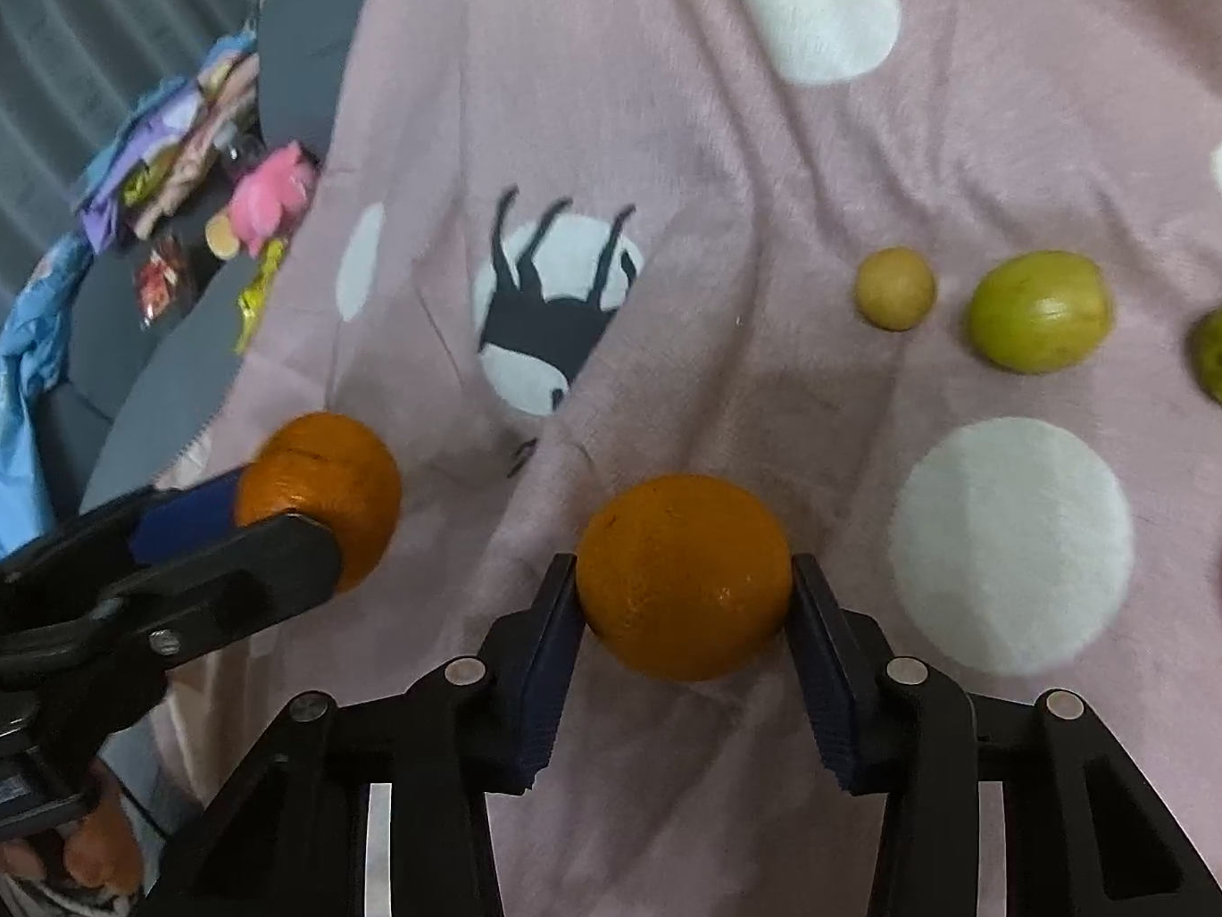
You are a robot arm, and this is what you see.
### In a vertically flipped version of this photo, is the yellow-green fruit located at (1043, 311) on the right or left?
Right

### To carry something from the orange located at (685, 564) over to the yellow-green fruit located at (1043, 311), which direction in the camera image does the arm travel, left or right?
Right

